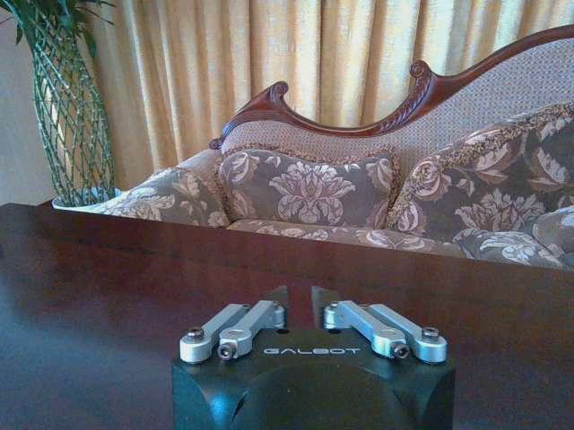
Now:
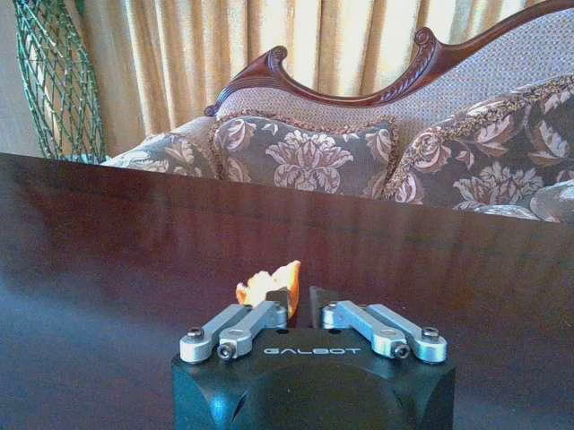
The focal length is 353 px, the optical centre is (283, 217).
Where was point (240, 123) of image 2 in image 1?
[244, 156]
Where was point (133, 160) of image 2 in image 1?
[140, 197]
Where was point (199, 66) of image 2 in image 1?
[205, 100]
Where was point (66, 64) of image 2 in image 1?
[79, 104]
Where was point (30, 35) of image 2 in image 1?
[46, 79]
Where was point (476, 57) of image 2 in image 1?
[471, 87]
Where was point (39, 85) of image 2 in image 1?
[53, 125]
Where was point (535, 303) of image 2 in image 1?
[516, 357]
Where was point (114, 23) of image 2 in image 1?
[124, 63]
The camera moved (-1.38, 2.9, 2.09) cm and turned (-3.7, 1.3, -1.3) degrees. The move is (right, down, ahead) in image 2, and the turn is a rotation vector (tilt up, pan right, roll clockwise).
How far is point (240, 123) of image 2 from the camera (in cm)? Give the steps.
Same point in image 1: (244, 156)
Lens distortion: small
Corrected for the turn = (244, 156) rotated by (3.7, -1.3, 1.3) degrees = (237, 131)
Parallax in y = 131 - 123 = 8 px, too small to triangulate
Depth by eye ≈ 133.4 cm
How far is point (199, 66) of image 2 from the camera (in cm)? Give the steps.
Same point in image 1: (205, 100)
Lens distortion: small
Corrected for the turn = (205, 100) rotated by (3.7, -1.3, 1.3) degrees = (198, 72)
Parallax in y = 72 - 66 = 6 px, too small to triangulate
Depth by eye ≈ 209.9 cm
